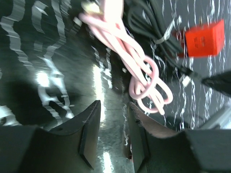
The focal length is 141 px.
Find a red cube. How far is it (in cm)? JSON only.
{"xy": [204, 37], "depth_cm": 28.9}
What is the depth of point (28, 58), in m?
0.13
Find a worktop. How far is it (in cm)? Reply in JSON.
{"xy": [47, 54], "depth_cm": 14.1}
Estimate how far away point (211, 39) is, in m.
0.28
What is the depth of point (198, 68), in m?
0.38
